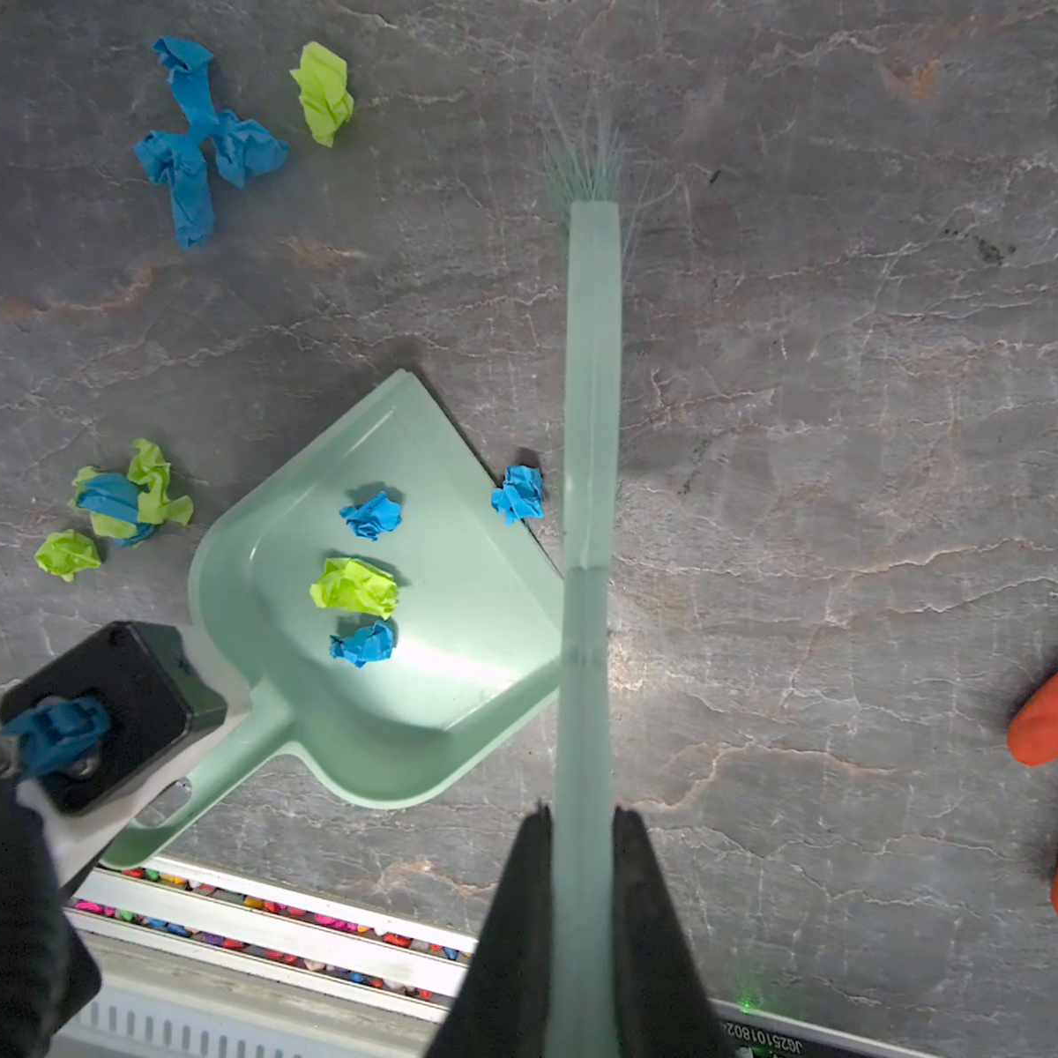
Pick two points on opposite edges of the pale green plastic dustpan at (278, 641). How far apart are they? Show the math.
True size ~ 13.5 cm
Edge pixels: (199, 546), (412, 803)
Size in pixels = sqrt((412 - 199)**2 + (803 - 546)**2) = 334 px
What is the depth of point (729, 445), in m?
0.250
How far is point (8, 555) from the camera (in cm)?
28.6
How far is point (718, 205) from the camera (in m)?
0.231
